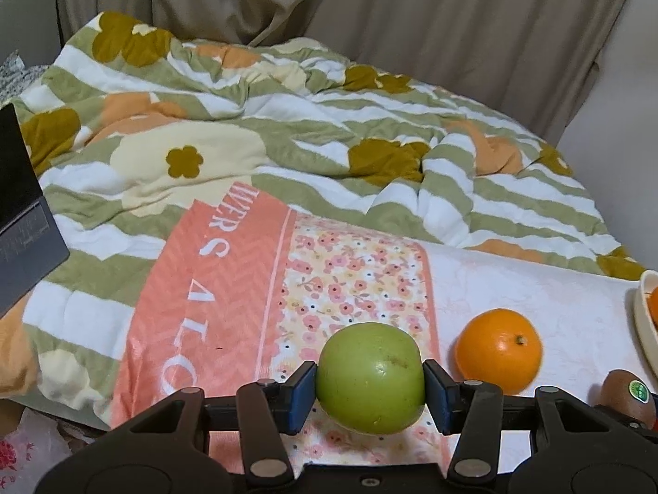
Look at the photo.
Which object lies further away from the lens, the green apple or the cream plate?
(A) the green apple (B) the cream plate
(B)

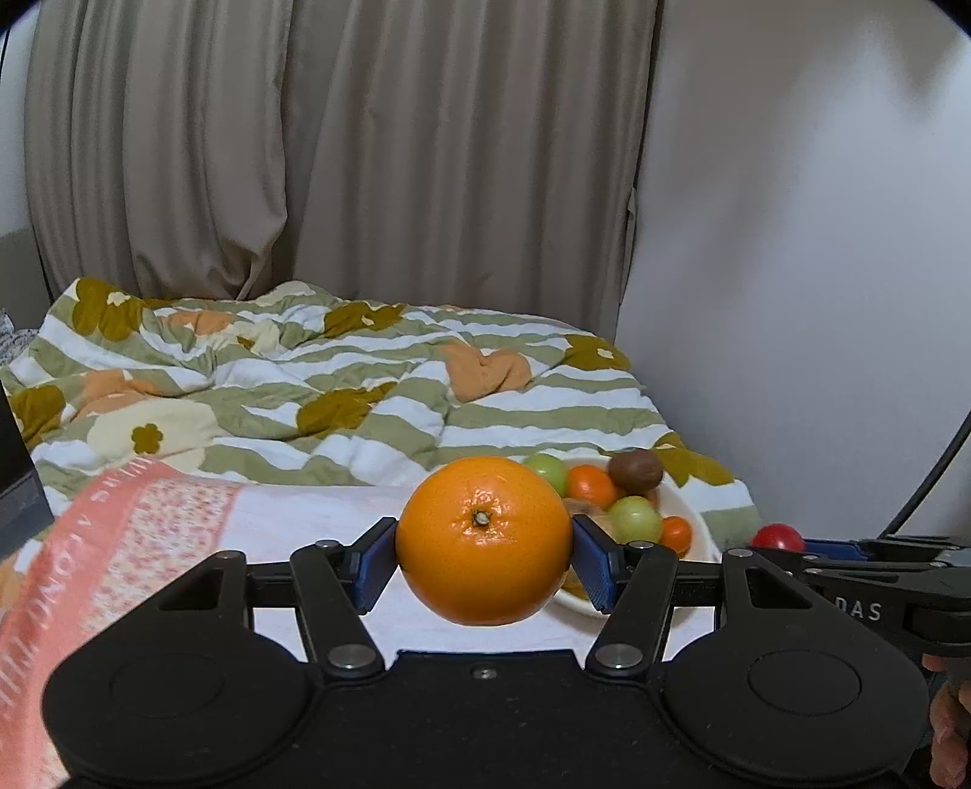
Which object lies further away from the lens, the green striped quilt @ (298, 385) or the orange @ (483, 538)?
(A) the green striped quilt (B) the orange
(A)

